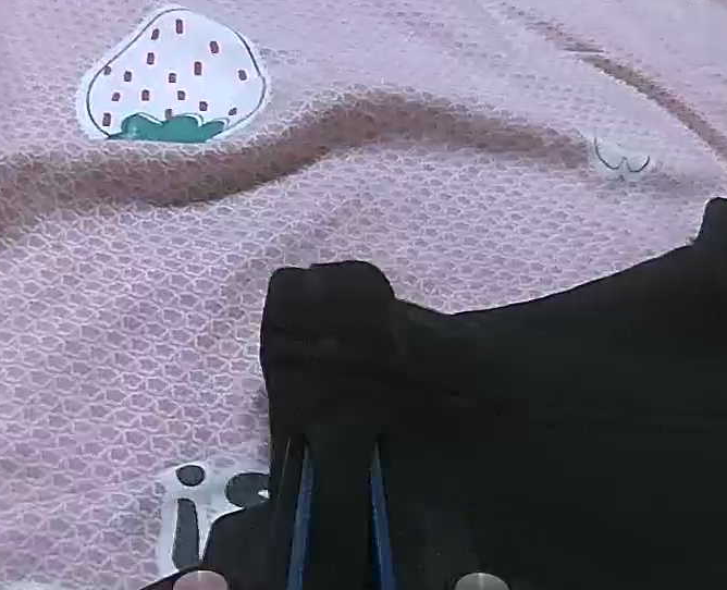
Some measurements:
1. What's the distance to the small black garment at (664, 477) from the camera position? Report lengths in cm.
15.1 centimetres
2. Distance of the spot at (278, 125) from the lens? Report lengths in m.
0.180 metres
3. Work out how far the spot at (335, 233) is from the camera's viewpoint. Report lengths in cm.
17.8 centimetres
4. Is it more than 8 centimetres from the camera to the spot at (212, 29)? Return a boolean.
true
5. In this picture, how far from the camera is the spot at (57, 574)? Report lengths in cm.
11.9 centimetres
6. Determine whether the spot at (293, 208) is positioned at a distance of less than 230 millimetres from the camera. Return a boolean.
true
